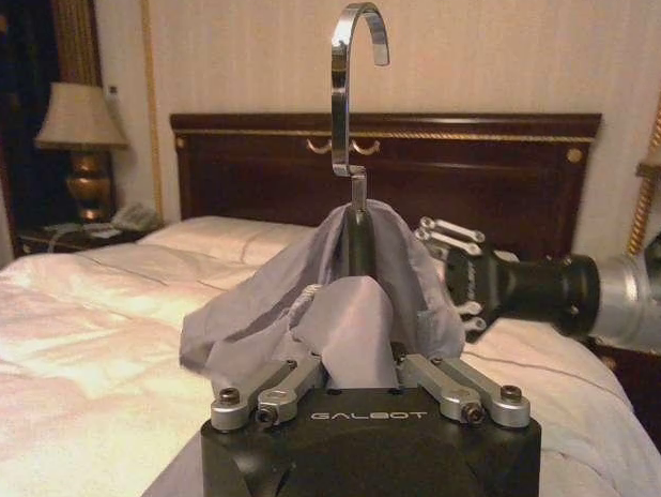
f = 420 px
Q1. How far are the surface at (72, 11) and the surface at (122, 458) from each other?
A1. Going straight from the surface at (72, 11) to the surface at (122, 458) covers 2.74 metres.

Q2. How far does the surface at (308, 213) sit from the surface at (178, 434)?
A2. In the real scene, the surface at (178, 434) and the surface at (308, 213) are separated by 1.45 metres, point to point.

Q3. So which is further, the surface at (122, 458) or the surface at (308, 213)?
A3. Comparing the surface at (308, 213) and the surface at (122, 458), the more distant object is the surface at (308, 213).

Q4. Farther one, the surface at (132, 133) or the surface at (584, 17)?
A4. Between the surface at (132, 133) and the surface at (584, 17), the object deeper in the scene is the surface at (132, 133).

